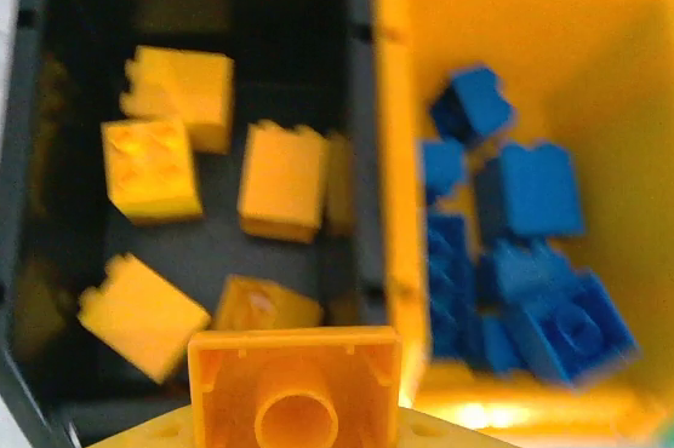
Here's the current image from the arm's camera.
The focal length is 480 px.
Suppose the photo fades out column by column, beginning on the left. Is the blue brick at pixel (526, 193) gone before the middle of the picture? no
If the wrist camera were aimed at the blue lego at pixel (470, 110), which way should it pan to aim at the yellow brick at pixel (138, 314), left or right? left
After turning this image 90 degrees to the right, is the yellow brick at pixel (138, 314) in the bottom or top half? top
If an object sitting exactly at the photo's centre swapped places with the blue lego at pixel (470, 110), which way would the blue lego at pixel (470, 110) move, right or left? left
